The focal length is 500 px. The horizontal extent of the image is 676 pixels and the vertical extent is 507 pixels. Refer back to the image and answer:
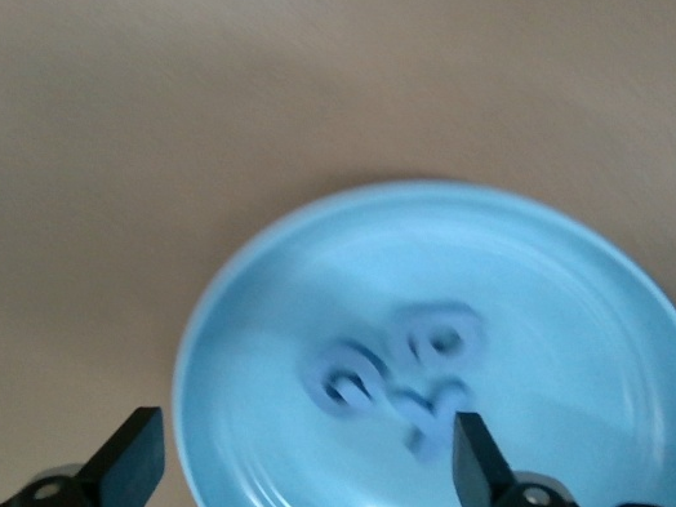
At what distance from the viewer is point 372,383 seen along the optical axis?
0.662ft

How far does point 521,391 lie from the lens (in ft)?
0.632

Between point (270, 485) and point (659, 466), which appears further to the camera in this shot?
point (270, 485)

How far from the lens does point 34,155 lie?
0.702 feet

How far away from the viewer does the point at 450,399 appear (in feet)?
0.643

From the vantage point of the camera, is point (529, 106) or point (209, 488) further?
point (209, 488)

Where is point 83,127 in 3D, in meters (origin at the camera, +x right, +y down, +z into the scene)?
(-0.106, -0.053, 0.207)

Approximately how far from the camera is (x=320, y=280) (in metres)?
0.196

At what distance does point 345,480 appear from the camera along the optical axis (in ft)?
0.707

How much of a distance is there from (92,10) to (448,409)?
21.1cm

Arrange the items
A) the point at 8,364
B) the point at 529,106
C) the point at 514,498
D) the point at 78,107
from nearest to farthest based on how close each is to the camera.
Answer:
the point at 514,498, the point at 529,106, the point at 78,107, the point at 8,364

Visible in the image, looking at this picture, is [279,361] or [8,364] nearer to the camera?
[279,361]

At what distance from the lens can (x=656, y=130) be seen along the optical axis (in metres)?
0.171

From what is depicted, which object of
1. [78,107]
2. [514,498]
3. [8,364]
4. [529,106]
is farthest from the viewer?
[8,364]

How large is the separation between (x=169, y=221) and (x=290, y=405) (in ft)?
0.305

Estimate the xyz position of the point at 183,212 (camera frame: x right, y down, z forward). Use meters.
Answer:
(-0.064, -0.017, 0.208)

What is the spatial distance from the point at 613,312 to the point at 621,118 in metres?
0.068

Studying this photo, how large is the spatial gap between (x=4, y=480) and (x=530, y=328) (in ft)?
0.892

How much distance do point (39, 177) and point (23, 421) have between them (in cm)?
12.4

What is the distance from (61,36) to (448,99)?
0.156 m

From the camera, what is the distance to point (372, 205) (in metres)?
0.179

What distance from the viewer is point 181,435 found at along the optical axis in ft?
0.678

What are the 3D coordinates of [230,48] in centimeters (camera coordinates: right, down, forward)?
(-4.1, -7.8, 18.9)
